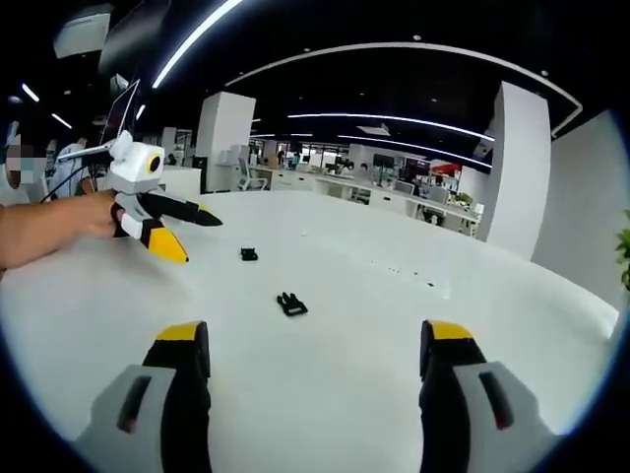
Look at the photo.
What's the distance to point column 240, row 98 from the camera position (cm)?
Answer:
About 394.0 centimeters.
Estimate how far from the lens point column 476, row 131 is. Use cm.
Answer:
About 271.9 centimeters.
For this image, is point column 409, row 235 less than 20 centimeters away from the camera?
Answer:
No.
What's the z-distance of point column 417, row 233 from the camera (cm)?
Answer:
About 55.5 centimeters.
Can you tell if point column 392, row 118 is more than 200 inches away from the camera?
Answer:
No.
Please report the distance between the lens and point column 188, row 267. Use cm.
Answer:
About 21.9 centimeters.
